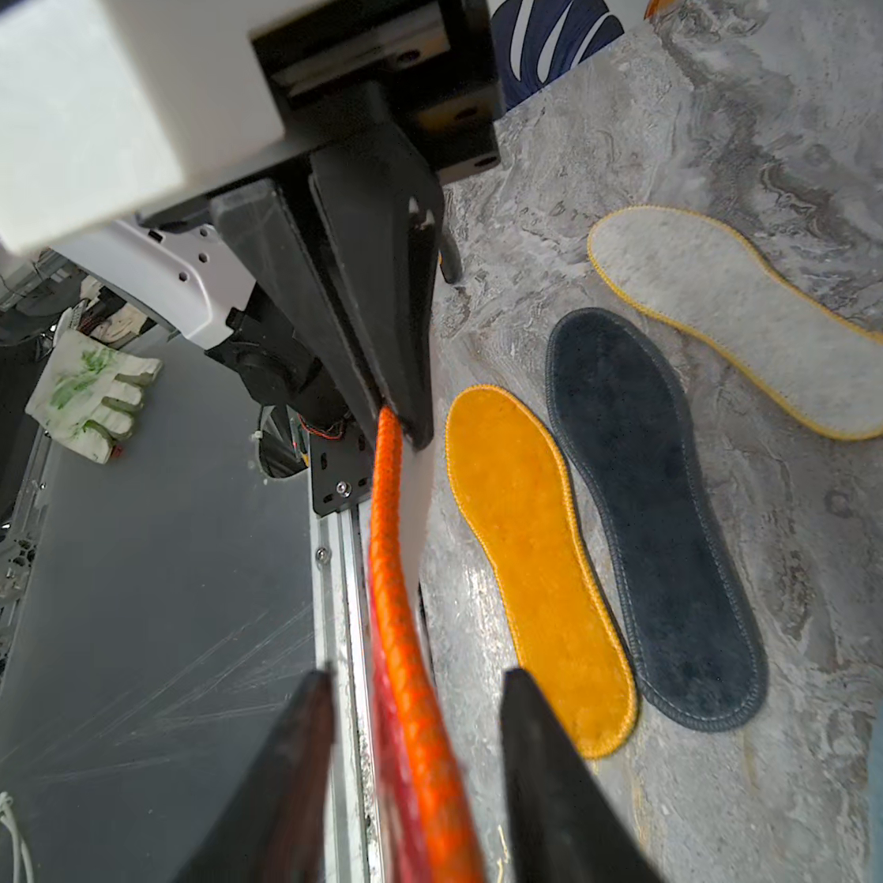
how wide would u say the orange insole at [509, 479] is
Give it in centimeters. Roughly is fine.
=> 6 centimeters
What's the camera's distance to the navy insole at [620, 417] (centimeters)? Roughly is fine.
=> 35 centimeters
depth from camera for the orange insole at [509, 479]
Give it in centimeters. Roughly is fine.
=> 37 centimeters
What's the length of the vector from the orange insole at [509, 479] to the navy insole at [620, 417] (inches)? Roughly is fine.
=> 3 inches
